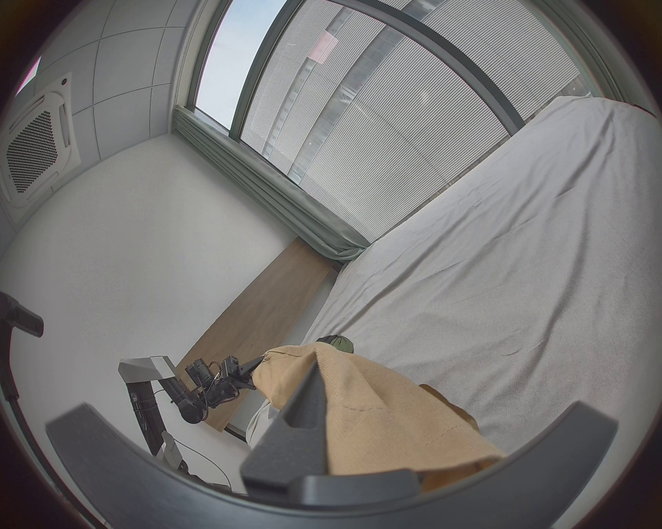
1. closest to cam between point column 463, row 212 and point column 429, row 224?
point column 463, row 212
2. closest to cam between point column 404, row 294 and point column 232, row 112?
point column 404, row 294
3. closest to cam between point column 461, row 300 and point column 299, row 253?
point column 461, row 300
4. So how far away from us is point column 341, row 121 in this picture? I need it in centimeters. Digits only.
101.4
